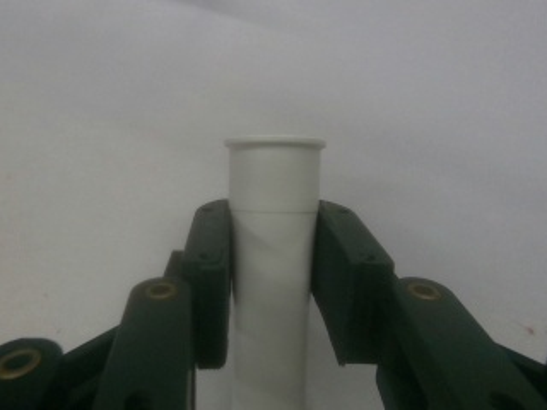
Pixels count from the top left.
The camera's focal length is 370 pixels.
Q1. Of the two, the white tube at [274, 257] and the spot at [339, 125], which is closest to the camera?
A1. white tube at [274, 257]

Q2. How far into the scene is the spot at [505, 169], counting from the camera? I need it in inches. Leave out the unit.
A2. 6.4

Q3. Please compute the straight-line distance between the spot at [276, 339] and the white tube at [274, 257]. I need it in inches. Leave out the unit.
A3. 0.8

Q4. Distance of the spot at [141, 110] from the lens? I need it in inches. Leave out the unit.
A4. 6.7

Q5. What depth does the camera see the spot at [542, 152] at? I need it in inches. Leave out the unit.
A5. 6.5

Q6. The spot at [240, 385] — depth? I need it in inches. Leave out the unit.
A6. 3.5

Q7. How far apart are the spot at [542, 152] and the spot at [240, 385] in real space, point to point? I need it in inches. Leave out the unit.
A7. 6.2

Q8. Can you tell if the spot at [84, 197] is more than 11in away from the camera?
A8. no

